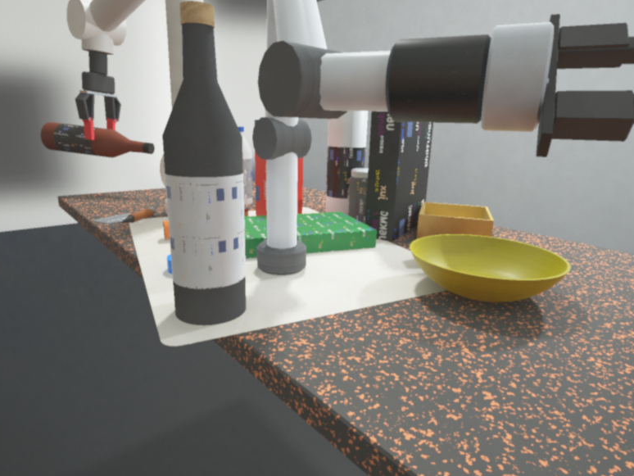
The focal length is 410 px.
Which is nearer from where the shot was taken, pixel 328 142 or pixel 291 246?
pixel 291 246

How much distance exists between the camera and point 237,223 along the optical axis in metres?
0.41

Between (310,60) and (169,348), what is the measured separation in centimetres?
206.8

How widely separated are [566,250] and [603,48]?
1.789ft

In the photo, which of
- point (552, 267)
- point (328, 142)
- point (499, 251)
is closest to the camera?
point (552, 267)

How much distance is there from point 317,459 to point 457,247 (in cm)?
113.4

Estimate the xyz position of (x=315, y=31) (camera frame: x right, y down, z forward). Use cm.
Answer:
(-0.1, -17.0, 33.6)

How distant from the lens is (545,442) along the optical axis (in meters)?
0.27

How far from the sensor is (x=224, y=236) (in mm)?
399

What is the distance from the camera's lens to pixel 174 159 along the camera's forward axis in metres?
0.38

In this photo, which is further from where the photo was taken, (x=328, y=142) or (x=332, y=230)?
(x=328, y=142)

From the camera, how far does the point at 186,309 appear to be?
1.359 ft

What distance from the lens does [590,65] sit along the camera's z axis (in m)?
0.27

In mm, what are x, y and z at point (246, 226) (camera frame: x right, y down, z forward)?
(-119, -20, 692)

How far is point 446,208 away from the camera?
33.46 inches

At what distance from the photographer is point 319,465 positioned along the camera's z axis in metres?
1.39

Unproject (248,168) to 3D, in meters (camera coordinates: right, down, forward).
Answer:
(-0.173, -0.176, 1.030)

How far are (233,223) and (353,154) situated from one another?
55.7 cm

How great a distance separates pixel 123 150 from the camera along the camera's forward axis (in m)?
1.09

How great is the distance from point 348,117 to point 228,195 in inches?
22.10

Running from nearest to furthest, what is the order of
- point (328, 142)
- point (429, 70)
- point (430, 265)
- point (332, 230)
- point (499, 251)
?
point (429, 70), point (430, 265), point (499, 251), point (332, 230), point (328, 142)

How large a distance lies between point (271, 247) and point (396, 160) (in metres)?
0.28
